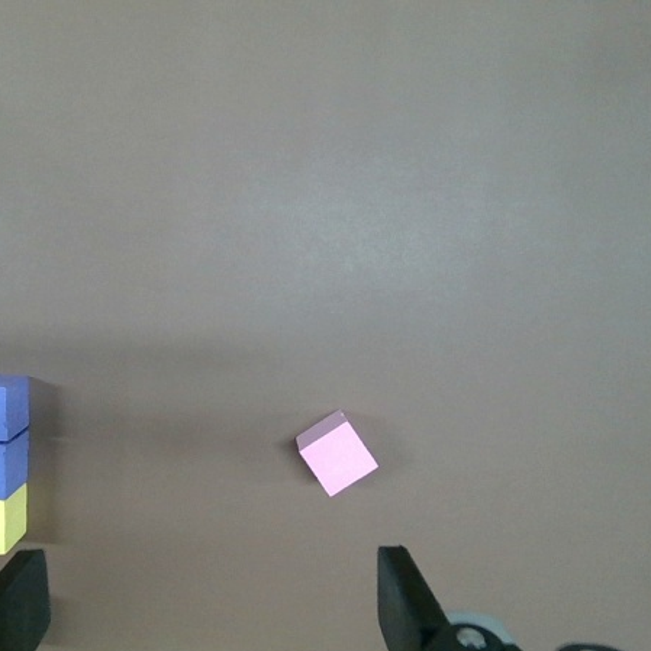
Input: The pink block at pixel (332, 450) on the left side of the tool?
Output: nope
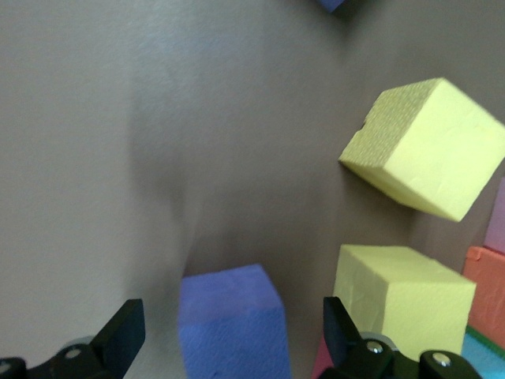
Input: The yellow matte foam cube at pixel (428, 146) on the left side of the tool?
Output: nope
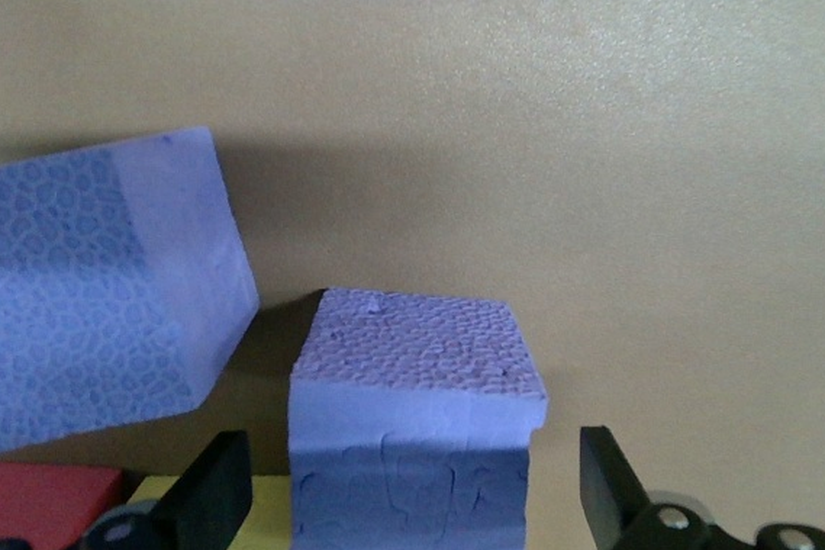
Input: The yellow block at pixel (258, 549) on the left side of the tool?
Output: yep
